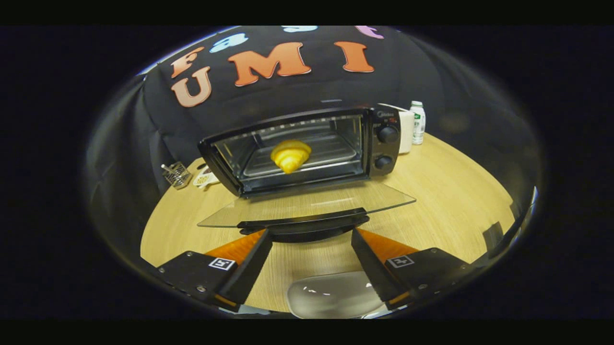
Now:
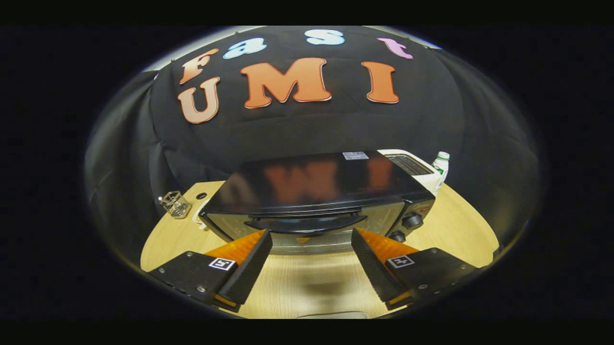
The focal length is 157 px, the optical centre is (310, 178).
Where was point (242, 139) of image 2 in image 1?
[234, 114]
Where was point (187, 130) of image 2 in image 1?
[183, 114]
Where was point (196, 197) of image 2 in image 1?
[197, 168]
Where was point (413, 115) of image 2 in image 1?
[391, 80]
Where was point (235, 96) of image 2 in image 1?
[225, 79]
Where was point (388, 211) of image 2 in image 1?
[354, 122]
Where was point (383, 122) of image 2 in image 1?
[362, 87]
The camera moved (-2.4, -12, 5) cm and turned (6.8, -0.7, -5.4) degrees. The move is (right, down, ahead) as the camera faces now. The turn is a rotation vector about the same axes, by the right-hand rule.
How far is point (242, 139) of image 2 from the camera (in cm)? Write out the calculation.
Match in image 1: (234, 114)
Lens distortion: too large to triangulate
Estimated depth: about 70.3 cm
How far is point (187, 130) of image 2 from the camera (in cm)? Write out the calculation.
Match in image 1: (183, 114)
Lens distortion: too large to triangulate
Estimated depth: about 65.6 cm
